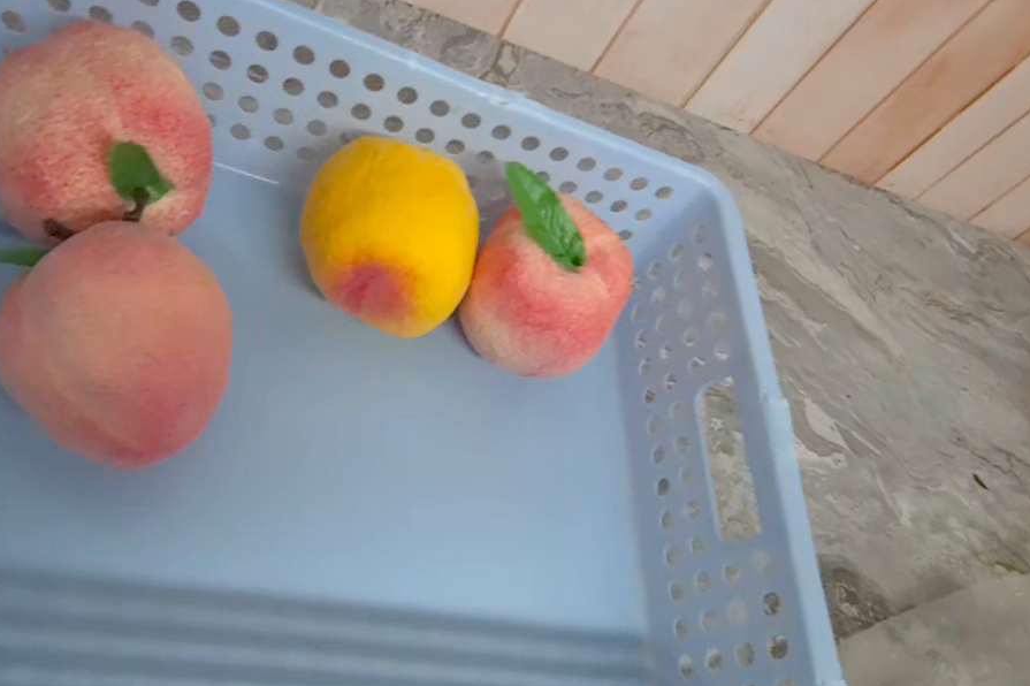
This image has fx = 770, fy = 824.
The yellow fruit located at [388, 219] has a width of 2.8 inches.
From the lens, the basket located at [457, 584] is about 12.2 inches away.
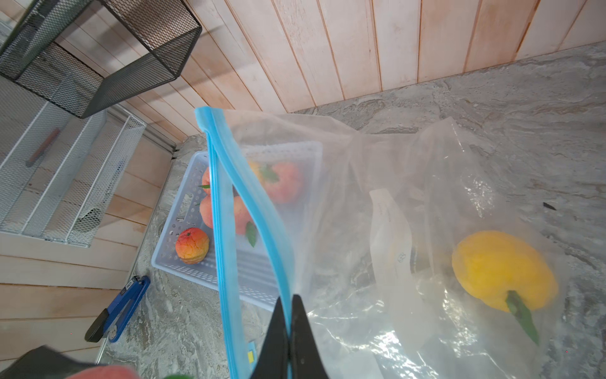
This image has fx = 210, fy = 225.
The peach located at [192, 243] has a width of 2.6 inches.
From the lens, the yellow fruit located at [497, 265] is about 9.8 inches away.
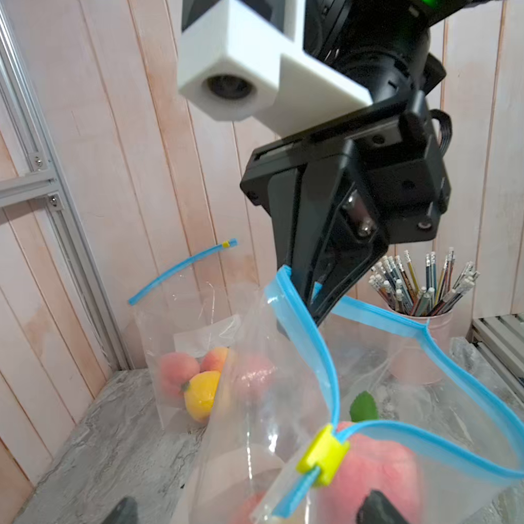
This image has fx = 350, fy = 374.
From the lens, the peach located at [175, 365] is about 21.7 inches away.
